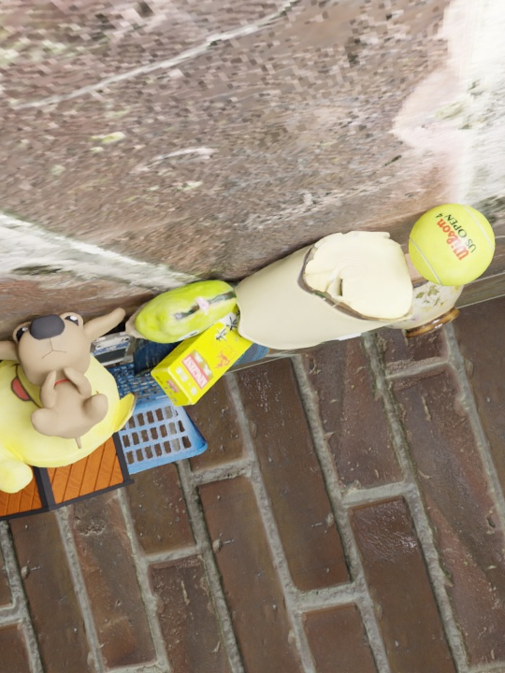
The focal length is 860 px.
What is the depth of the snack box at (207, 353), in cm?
76.9
